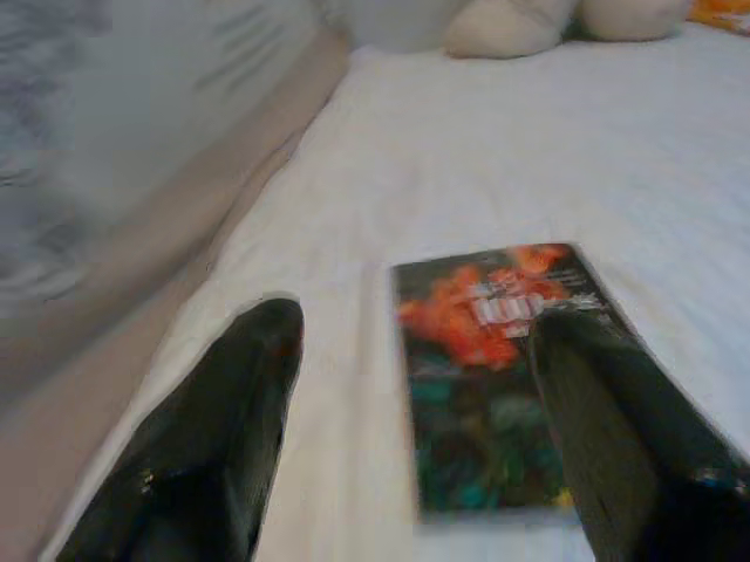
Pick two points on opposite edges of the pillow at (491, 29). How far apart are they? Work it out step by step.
Real size ≈ 23.9 cm
Opposite edges: (449, 29), (564, 29)
Size in the image = 564 - 449 = 115 px
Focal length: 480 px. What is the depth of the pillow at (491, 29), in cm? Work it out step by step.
Depth = focal length · real size / size in the image = 480 · 23.9 / 115 = 99.8 cm
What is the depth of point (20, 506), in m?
0.260
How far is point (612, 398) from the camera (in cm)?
6.9
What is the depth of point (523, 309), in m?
0.326
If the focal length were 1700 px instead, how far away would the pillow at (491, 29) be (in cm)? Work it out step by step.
Depth = focal length · real size / size in the image = 1700 · 23.9 / 115 = 353.3 cm
